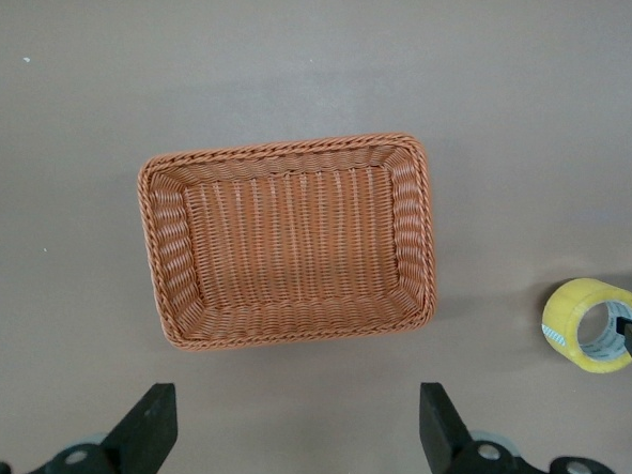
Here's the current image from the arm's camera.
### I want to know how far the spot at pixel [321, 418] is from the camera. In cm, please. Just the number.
60

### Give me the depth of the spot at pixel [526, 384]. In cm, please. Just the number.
59

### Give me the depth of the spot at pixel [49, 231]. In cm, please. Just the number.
56

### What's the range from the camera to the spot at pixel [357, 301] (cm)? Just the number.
56

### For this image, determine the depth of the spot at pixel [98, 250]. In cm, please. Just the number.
56

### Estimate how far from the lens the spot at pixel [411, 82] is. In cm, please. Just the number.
52

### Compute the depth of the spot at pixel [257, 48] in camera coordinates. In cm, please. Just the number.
52

